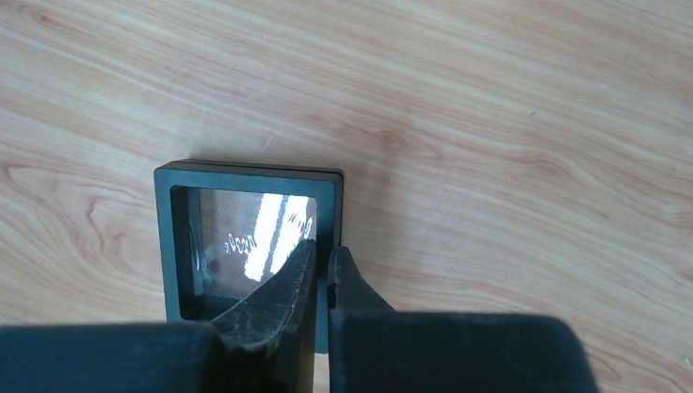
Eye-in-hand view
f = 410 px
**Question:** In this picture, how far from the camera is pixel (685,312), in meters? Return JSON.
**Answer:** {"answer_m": 0.171}

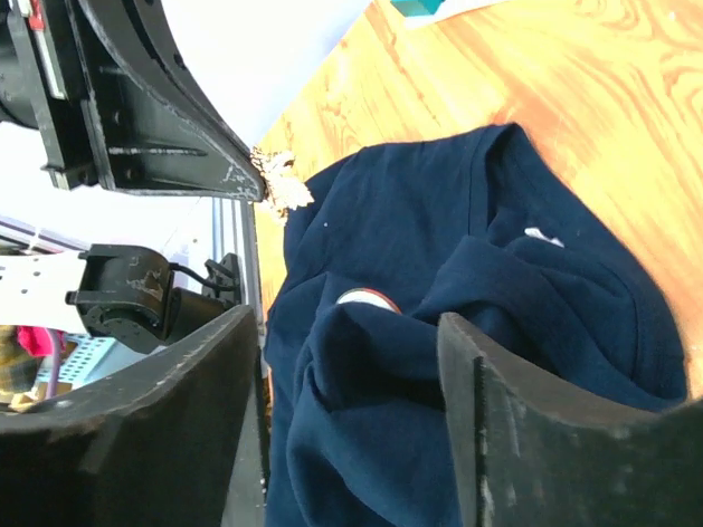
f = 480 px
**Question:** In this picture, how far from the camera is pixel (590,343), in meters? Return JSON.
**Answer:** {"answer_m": 0.202}

